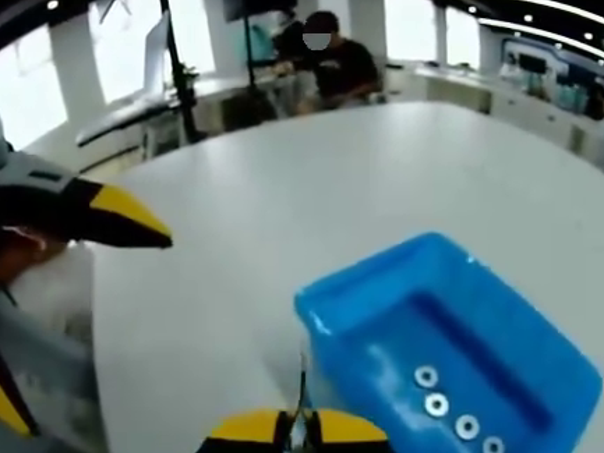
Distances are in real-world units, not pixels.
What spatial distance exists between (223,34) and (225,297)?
161.66 inches

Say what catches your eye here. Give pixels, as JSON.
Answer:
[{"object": "thin metal tweezers", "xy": [300, 390]}]

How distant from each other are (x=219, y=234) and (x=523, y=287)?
321 millimetres

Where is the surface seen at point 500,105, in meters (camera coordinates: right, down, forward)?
(1.631, -1.069, 1.909)

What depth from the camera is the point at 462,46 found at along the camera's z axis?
4208 millimetres

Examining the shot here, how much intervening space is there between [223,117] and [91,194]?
8.504 feet

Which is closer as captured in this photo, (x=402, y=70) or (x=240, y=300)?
(x=240, y=300)

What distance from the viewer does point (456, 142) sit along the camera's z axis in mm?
564

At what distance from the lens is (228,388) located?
168 millimetres

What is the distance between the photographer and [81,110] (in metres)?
2.838

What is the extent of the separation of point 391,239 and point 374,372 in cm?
15.3

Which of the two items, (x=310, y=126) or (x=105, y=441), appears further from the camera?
(x=310, y=126)

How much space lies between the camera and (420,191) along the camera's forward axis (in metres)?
0.374

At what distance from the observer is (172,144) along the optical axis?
1.969 m

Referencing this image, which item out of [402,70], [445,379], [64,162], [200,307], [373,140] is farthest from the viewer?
[64,162]

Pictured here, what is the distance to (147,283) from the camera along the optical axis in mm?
259

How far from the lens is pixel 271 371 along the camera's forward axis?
0.585ft

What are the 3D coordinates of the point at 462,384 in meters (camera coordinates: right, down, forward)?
(0.107, 0.099, 0.152)
